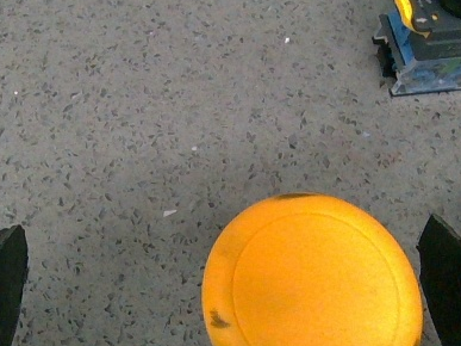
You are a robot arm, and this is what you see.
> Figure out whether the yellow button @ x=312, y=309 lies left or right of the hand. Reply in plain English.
To grasp the yellow button @ x=312, y=309, the jaws have to slide right.
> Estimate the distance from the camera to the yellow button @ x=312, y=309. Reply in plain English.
The distance between the lens and the yellow button @ x=312, y=309 is 8 cm.
